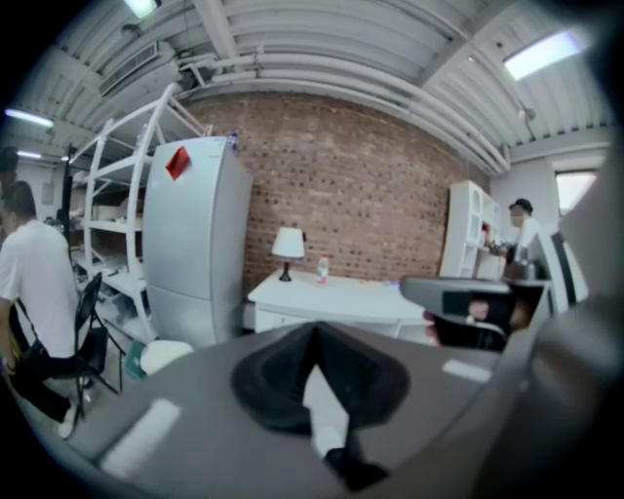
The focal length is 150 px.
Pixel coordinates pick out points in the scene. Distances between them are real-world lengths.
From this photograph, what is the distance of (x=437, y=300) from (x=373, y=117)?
1.851m

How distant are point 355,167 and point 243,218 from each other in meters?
1.066

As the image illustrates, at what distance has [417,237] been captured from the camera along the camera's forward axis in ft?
4.463

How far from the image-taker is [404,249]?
1.361 meters

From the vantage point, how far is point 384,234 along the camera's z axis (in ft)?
4.331

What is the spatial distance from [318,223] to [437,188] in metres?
1.455

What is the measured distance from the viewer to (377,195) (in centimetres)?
126.7

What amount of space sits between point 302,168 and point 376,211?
77.2 cm

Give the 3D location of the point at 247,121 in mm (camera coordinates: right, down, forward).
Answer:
(-623, -1216, 1071)

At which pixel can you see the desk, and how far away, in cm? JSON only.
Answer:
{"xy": [331, 297], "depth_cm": 83.2}

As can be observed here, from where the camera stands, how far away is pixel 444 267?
135.4 centimetres

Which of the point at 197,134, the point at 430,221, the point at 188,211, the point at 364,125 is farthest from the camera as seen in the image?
the point at 430,221

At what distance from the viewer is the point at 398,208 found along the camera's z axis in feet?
4.265

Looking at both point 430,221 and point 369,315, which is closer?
point 369,315

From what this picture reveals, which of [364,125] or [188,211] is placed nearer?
[188,211]

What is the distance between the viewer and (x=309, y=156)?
3.842 ft

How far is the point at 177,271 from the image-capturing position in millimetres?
620

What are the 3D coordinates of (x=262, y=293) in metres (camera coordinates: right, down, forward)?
(-0.266, 0.240, 0.744)
